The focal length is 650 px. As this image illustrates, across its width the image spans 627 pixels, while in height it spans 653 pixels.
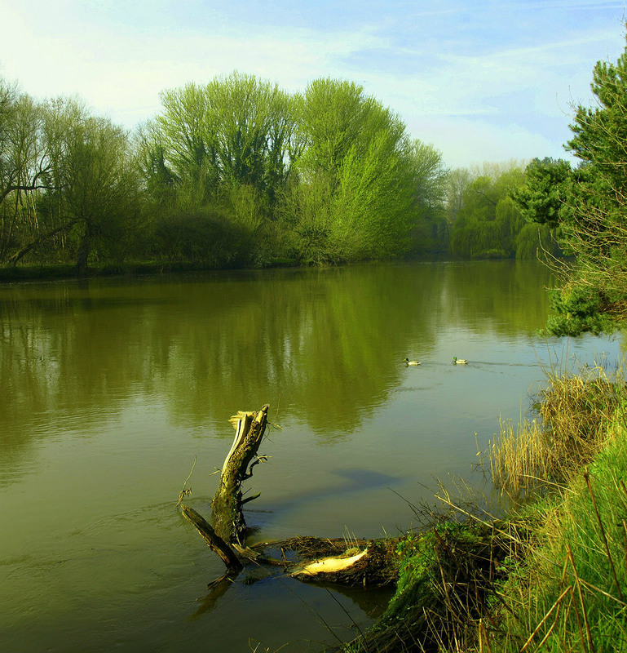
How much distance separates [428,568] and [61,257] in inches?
1379

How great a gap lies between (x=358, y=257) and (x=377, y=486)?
129 ft

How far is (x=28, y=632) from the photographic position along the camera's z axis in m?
4.30

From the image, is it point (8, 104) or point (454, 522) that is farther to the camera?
point (8, 104)

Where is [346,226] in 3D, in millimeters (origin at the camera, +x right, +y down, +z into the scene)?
(2193, -6553, 42969)

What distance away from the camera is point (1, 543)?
17.9ft

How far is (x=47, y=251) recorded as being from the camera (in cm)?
3459

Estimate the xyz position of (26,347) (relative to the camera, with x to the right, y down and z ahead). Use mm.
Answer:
(-6494, 470, 14820)

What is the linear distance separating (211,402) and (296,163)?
36728 mm

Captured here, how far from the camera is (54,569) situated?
5051 mm

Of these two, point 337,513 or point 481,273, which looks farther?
point 481,273

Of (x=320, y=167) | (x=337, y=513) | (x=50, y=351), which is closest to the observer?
(x=337, y=513)

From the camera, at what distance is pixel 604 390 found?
7406 mm

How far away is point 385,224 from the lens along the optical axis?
45.3 m

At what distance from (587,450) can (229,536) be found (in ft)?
11.8

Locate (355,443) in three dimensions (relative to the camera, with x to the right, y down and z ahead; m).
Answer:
(0.50, 1.42, 7.93)

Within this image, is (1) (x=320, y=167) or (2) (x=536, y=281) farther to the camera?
(1) (x=320, y=167)

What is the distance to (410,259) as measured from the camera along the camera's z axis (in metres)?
57.4

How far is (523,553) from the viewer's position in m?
4.07

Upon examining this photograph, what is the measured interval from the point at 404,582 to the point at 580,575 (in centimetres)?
141

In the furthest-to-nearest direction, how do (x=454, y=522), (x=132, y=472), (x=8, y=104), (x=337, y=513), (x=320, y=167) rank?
(x=320, y=167)
(x=8, y=104)
(x=132, y=472)
(x=337, y=513)
(x=454, y=522)

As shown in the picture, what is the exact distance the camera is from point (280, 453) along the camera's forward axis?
7621mm

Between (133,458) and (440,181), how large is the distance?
53.3 m
